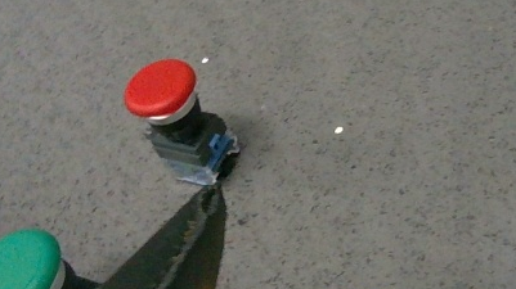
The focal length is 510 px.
Does a 20 millimetres opening suffice to grasp the red button across its width?
A: No B: Yes

A

Let me know the depth of the red button.
A: 263 millimetres B: 149 millimetres

A

